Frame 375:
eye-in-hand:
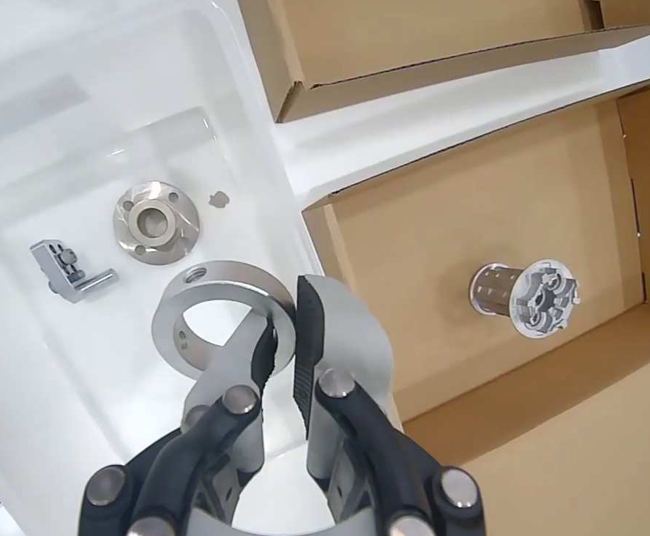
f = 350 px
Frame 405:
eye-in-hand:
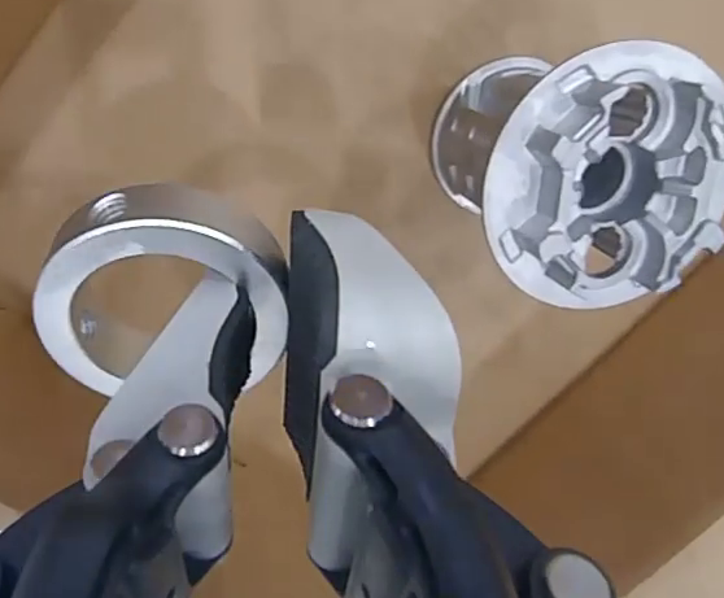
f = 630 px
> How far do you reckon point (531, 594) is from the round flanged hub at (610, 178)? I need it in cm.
9.4
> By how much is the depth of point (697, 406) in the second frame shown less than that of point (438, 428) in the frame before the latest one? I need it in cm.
9.2
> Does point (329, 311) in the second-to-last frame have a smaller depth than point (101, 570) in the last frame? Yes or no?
No.
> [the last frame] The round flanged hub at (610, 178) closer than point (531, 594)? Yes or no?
No.
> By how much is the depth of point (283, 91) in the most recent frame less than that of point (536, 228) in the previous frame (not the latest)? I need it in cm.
15.2
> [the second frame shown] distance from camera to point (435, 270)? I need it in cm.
20.0
